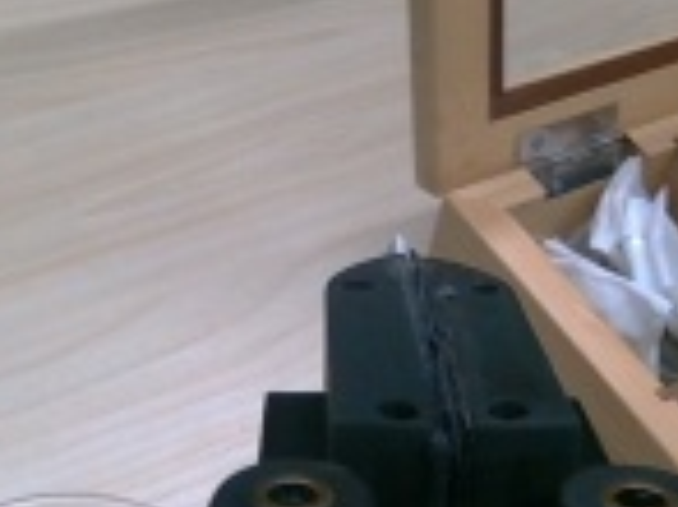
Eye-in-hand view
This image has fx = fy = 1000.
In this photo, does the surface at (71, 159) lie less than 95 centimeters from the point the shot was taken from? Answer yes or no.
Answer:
Yes.
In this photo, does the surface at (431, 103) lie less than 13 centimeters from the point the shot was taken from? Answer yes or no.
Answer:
No.
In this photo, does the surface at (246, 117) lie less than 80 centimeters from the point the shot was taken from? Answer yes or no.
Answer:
Yes.
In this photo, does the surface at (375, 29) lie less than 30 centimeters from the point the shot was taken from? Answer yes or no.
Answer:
No.
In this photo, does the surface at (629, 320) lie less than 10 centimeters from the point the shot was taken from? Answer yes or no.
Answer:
No.
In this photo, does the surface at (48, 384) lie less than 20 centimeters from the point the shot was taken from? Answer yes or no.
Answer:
No.
